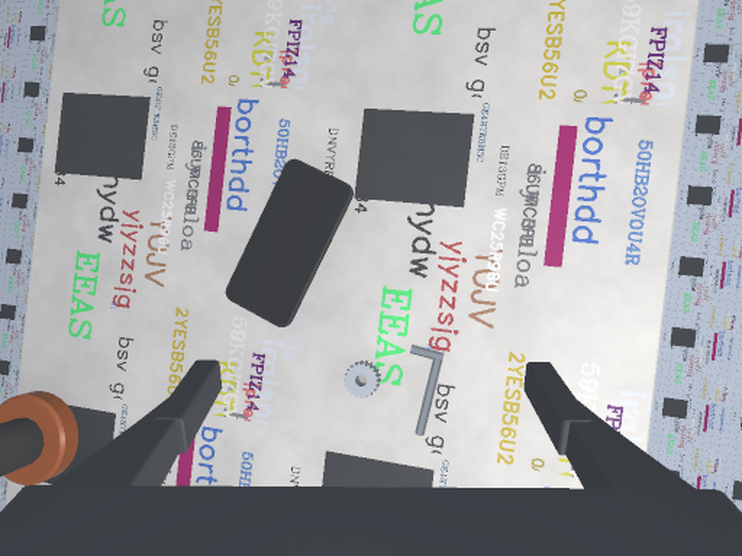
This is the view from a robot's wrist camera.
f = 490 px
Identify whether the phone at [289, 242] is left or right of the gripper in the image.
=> left
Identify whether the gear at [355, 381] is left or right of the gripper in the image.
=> left
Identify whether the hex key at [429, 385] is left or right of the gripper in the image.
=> right
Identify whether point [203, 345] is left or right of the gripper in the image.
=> left
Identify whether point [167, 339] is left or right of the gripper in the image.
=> left
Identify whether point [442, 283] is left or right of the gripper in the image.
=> right
